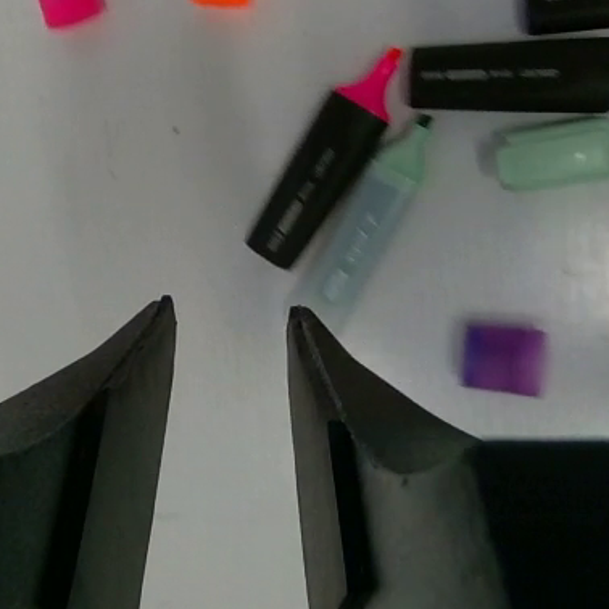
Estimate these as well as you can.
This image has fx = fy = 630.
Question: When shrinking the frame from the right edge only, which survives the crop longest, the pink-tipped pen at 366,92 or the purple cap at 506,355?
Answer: the pink-tipped pen

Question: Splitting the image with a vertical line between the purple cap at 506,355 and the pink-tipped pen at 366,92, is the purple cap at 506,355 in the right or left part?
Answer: right

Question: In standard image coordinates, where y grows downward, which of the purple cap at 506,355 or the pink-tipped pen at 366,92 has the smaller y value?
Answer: the pink-tipped pen

